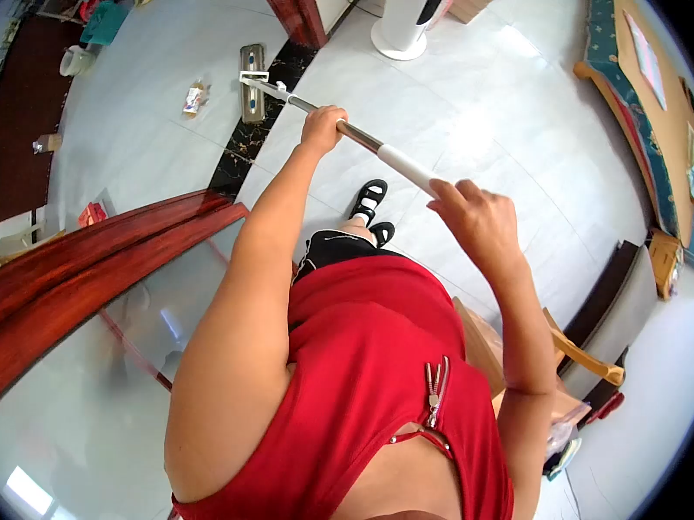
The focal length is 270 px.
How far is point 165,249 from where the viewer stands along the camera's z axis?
67.1 centimetres

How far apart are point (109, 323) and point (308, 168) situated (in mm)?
547

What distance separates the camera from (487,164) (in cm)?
118.0

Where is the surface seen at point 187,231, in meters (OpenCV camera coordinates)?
(-0.566, -0.096, 0.828)

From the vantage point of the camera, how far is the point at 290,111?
1120 mm

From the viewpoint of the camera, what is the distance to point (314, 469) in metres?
0.135

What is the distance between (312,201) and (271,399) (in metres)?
1.186

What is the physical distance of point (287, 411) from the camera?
0.160 meters

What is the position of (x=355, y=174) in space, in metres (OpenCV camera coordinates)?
(0.044, -0.425, 1.281)

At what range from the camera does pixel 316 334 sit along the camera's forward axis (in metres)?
0.264

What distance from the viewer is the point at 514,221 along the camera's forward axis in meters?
0.256

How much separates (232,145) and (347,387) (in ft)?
4.391

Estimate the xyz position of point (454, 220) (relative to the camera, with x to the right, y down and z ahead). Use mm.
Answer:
(121, -43, 281)

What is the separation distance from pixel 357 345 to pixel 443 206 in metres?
0.179

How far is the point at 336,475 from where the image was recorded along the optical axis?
138 millimetres

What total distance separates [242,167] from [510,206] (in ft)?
4.175

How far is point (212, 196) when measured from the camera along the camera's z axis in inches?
48.78
